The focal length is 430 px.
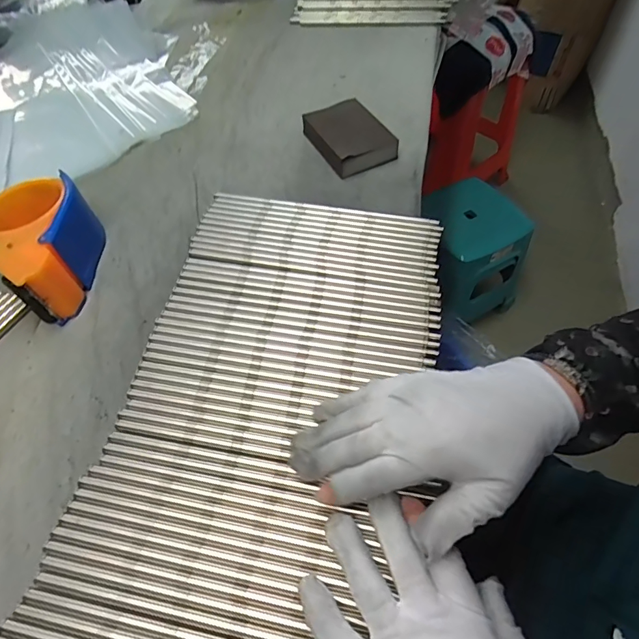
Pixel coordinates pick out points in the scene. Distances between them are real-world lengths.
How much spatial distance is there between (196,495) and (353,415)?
11.4cm

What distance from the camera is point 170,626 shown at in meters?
0.239

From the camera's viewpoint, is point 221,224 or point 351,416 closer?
point 351,416

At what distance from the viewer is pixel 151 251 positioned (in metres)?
0.412

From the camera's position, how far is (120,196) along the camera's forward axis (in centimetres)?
45.7

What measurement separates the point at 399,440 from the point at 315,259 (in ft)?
0.651

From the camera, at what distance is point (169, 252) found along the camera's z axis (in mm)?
411

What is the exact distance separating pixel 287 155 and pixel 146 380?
0.299 m

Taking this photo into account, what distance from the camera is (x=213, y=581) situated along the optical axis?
0.821ft

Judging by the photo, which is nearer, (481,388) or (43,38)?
(481,388)

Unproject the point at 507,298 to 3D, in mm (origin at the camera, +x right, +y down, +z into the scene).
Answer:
(528, -59, 1210)

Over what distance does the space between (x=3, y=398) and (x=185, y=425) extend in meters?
0.148

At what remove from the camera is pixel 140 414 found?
1.025ft

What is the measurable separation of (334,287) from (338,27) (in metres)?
0.536

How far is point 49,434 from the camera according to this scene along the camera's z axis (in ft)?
1.022

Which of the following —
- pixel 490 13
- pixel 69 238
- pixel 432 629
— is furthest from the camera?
pixel 490 13

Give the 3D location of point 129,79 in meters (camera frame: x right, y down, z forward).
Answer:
(-0.262, -0.332, 0.595)

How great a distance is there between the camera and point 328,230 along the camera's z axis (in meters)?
0.408

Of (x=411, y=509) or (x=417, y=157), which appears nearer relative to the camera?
(x=411, y=509)

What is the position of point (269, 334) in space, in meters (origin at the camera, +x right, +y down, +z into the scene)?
(-0.040, 0.012, 0.344)

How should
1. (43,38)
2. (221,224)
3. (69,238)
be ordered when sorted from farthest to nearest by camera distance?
(43,38), (221,224), (69,238)

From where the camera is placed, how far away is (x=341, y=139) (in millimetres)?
452

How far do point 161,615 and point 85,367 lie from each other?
190 millimetres
